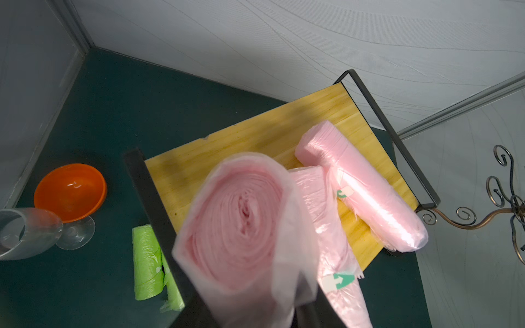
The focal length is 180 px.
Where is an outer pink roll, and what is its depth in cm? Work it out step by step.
Position in the image: (369, 195)
Edge pixels: (347, 206), (379, 174)
Apparent size = √((379 − 347)² + (206 − 174)²) = 45 px
Actual size ≈ 4.5 cm
Distance from the camera = focal length × actual size ÷ apparent size = 180 × 4.5 ÷ 45 = 18.0 cm
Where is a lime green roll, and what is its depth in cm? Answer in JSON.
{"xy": [148, 272], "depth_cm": 37.4}
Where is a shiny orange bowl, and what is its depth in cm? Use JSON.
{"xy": [72, 190], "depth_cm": 39.7}
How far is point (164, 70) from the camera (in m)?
0.576
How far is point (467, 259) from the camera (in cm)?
56.1
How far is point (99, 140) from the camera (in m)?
0.459
